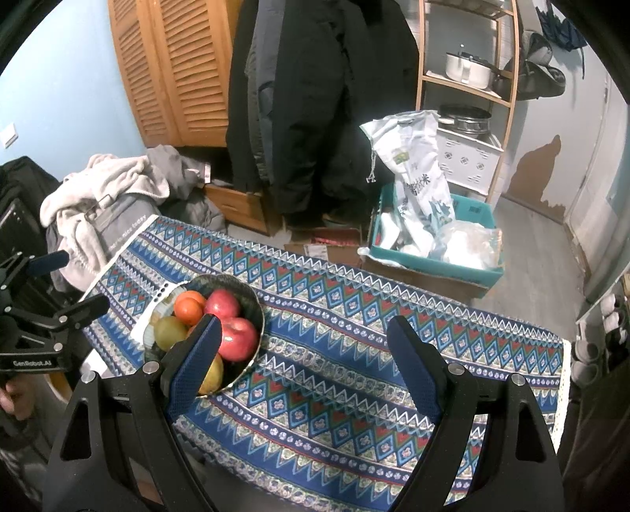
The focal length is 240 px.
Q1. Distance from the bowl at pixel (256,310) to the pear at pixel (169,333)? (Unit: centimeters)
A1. Roughly 16.1 centimeters.

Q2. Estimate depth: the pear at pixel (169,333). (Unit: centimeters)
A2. Somewhere near 35.6 centimeters.

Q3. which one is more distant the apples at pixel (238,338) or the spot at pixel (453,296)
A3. The spot at pixel (453,296) is deeper.

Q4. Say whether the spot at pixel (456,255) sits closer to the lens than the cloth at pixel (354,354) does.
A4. No

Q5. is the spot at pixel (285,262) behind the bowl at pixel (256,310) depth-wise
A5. Yes

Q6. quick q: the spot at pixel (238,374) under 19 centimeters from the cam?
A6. No

